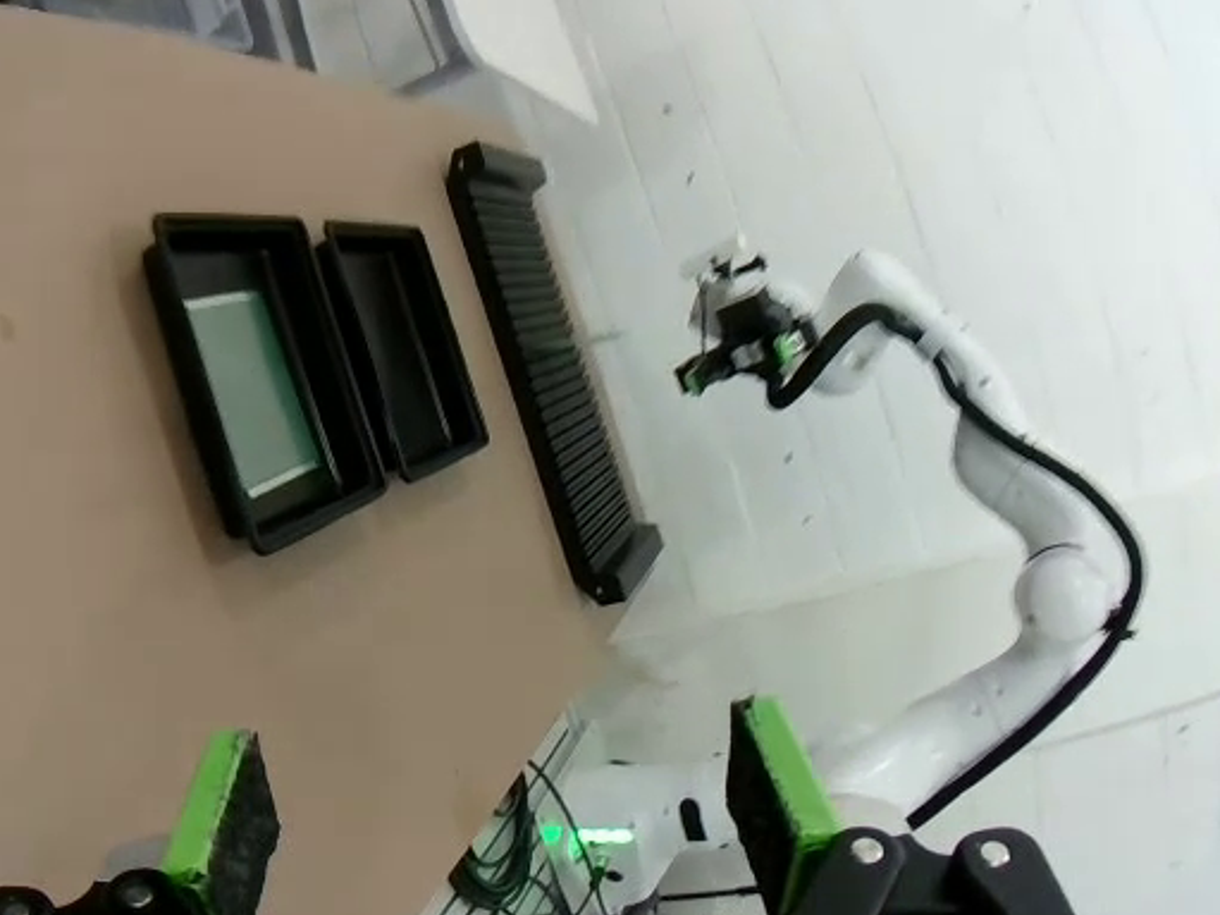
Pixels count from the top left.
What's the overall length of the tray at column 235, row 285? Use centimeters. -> Roughly 18.7cm.
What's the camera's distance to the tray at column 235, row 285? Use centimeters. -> Its depth is about 49.5cm.
